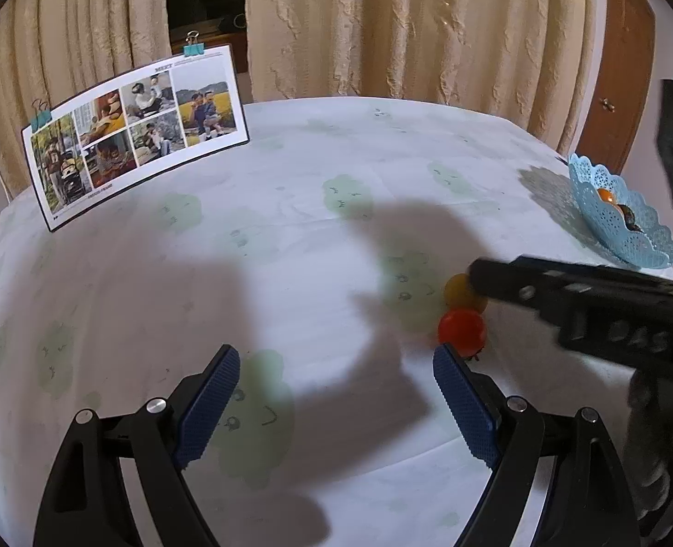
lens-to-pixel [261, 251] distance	19.4 centimeters
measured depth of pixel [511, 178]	29.6 centimeters
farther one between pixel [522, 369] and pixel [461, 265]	pixel [461, 265]
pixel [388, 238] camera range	20.6 centimeters
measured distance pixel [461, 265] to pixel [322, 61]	57.3 centimeters
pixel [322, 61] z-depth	50.2 centimeters
